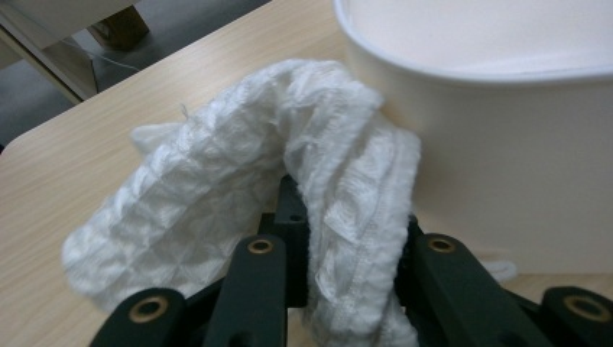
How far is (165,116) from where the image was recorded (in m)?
0.311

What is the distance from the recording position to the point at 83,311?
211mm

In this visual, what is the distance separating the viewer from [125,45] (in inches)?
62.53

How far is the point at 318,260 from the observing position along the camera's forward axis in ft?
0.256

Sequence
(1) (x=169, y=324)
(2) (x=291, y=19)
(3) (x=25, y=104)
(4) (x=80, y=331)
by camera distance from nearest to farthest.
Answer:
(1) (x=169, y=324) → (4) (x=80, y=331) → (2) (x=291, y=19) → (3) (x=25, y=104)

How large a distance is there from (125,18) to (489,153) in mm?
1890

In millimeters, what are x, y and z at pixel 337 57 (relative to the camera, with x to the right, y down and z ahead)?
(30, -114, 306)

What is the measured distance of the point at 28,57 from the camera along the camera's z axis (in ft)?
3.643

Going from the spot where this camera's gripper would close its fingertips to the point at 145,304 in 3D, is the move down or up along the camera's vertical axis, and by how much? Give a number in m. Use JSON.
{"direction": "down", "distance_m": 0.018}

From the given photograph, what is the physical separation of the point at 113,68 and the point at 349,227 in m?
1.820

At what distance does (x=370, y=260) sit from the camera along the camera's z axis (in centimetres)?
7.0

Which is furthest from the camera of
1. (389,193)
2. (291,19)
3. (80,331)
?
(291,19)

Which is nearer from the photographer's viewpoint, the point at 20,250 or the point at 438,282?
the point at 438,282

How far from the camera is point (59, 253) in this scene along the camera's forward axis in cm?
24.3

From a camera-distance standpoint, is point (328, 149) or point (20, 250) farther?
point (20, 250)

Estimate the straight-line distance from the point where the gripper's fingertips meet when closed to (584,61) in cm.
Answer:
23.9

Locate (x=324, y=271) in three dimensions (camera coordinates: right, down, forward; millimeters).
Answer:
(4, 23, 75)

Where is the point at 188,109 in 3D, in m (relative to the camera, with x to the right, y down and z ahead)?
(-0.116, -0.064, 0.309)

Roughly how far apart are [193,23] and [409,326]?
190.5 centimetres

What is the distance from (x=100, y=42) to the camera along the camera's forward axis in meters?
1.616

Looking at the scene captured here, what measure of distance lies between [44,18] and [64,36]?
0.076 m

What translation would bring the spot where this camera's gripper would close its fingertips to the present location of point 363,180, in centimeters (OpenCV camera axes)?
(0.4, -0.6, -3.7)

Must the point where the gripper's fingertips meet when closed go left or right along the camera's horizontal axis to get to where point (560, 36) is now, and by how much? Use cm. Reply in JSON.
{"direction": "right", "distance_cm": 17.4}

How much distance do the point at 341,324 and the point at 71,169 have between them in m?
0.327

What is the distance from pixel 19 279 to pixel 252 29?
1.054ft

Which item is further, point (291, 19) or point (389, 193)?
point (291, 19)

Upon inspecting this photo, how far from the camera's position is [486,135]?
0.104m
